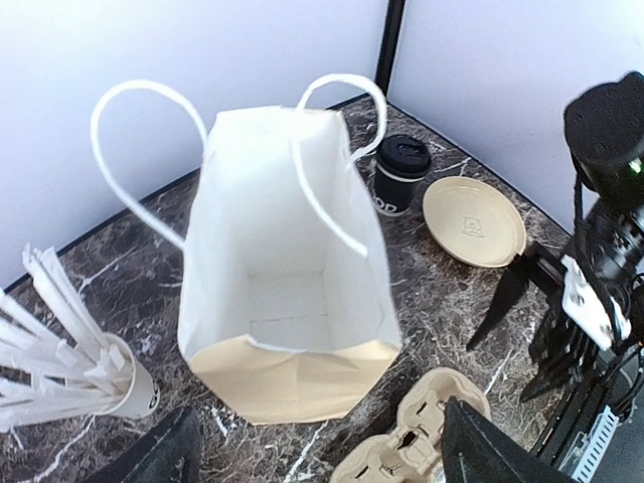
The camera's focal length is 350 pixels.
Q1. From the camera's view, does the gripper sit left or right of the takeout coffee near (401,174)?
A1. left

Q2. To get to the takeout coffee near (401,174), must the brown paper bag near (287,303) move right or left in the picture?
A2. right

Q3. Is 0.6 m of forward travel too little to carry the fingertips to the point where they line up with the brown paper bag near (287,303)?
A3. no

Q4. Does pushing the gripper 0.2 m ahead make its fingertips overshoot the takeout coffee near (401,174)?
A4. no

